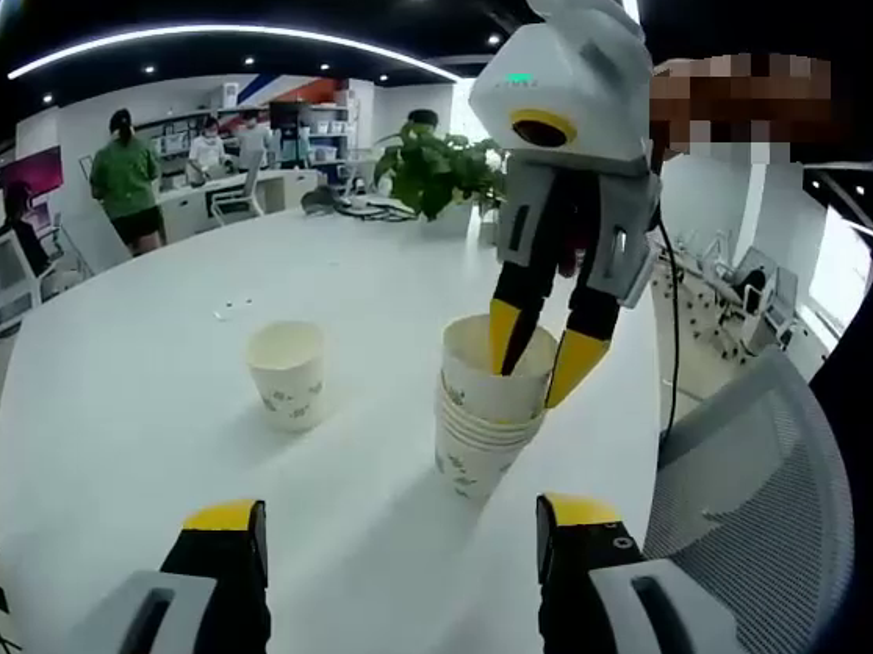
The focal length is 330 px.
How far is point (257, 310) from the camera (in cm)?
47.0
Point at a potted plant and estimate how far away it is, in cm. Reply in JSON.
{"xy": [446, 176], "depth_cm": 70.0}
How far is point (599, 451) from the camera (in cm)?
27.8
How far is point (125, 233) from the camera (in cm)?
155.2
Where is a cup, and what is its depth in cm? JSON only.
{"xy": [283, 349], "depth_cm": 26.4}
